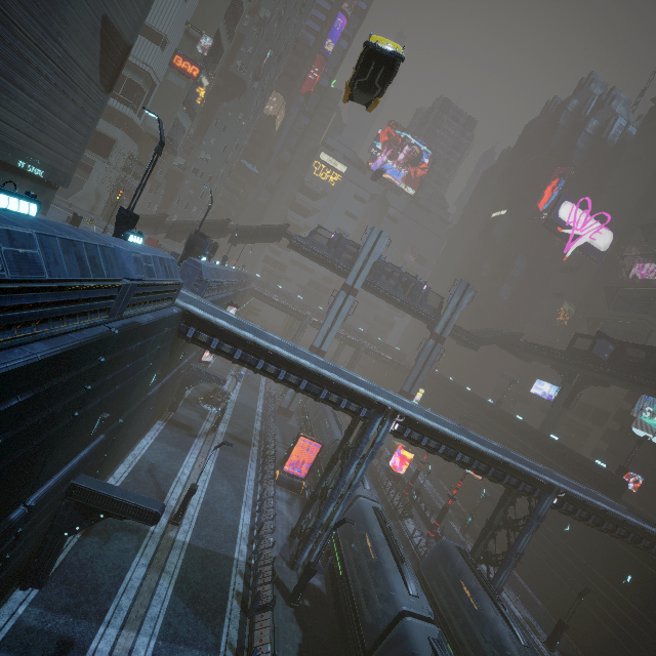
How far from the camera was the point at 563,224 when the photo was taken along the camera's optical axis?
5838cm

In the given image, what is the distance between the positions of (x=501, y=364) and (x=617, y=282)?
2851 cm

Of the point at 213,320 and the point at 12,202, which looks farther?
the point at 213,320

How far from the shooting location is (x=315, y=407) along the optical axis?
41.8 metres

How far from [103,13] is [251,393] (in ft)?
125

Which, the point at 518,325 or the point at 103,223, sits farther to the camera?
the point at 518,325

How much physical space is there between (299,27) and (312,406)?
230 feet

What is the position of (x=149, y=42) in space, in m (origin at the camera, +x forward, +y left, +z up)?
(36.72, 20.02, 31.96)

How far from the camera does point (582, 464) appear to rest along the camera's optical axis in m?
34.2

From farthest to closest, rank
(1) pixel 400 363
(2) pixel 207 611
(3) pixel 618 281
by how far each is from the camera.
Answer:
(1) pixel 400 363
(3) pixel 618 281
(2) pixel 207 611

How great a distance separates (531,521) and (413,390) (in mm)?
23435

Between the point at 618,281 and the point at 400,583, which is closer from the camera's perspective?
the point at 400,583

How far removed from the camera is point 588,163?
76.0m

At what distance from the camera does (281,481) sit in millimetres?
27703

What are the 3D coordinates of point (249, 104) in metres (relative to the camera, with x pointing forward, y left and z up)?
(57.47, 13.74, 39.24)

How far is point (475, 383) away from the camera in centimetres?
7800

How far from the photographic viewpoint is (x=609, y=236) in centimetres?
6006

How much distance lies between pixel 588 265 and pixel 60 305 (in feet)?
262

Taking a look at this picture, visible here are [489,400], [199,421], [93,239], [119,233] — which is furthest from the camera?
[489,400]

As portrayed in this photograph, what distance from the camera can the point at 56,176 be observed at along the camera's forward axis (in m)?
20.1

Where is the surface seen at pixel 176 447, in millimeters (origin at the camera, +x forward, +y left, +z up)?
(26078, 12020, -9494)

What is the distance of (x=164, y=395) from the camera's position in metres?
24.5

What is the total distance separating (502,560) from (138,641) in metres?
23.3
